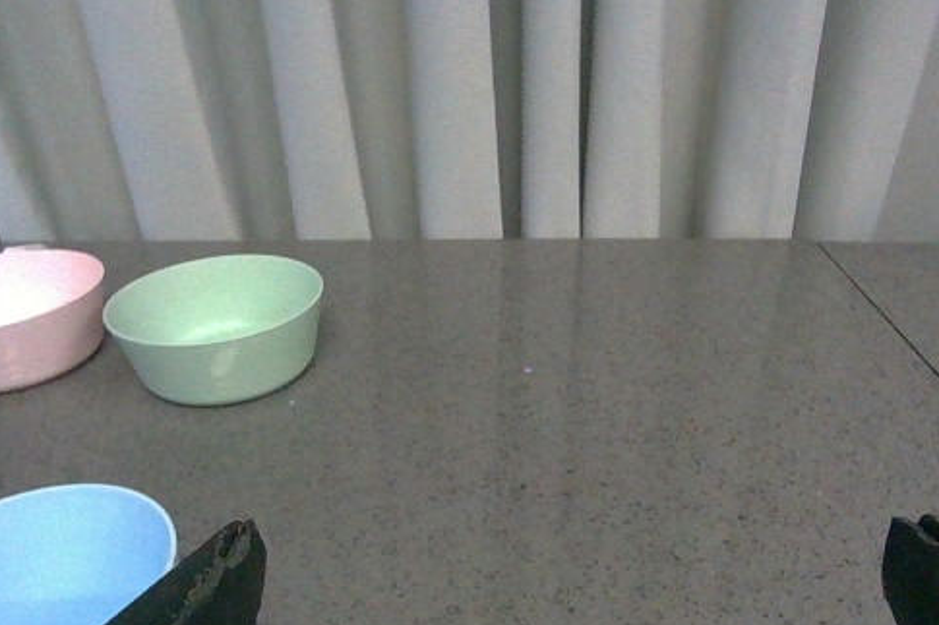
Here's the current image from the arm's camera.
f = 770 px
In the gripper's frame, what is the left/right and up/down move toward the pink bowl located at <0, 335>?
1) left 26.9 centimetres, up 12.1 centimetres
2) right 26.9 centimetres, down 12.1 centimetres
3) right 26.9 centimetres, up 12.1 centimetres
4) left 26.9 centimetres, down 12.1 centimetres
4) left 26.9 centimetres, down 12.1 centimetres
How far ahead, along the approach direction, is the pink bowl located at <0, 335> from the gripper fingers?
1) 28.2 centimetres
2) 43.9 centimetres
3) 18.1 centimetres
1) 28.2 centimetres
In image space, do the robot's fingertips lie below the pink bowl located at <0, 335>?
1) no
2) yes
2) yes
